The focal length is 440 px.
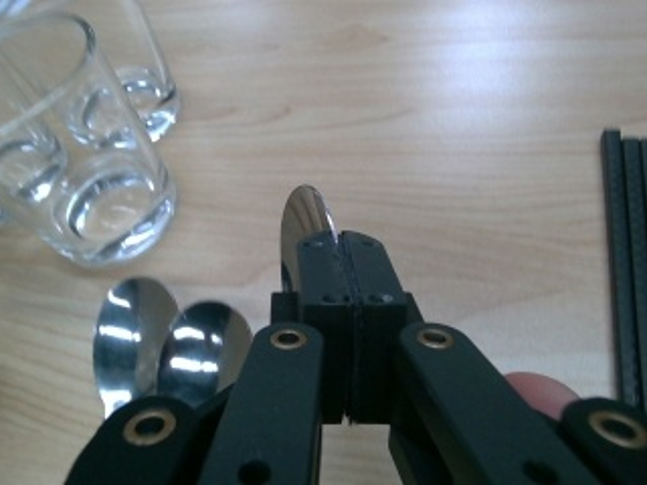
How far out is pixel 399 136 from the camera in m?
0.218

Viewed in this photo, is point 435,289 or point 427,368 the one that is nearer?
point 427,368

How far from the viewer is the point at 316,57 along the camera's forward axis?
26.4 centimetres

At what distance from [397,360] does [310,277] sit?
0.024 metres

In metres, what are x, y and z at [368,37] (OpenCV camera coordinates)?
(0.027, -0.124, 0.266)

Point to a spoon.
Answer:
[306,219]

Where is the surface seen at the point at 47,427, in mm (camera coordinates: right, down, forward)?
(-107, 72, 162)

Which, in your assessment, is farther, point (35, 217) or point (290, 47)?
point (290, 47)

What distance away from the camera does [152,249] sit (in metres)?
0.202

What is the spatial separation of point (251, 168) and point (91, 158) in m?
0.074

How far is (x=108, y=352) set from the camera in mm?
160

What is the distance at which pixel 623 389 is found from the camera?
14.2cm

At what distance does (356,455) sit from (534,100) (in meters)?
0.182

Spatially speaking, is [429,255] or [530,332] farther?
[429,255]

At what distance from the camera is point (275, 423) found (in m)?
0.056

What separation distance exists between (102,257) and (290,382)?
0.165 meters

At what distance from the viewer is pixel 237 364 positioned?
0.151 meters

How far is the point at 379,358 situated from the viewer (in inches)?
3.23
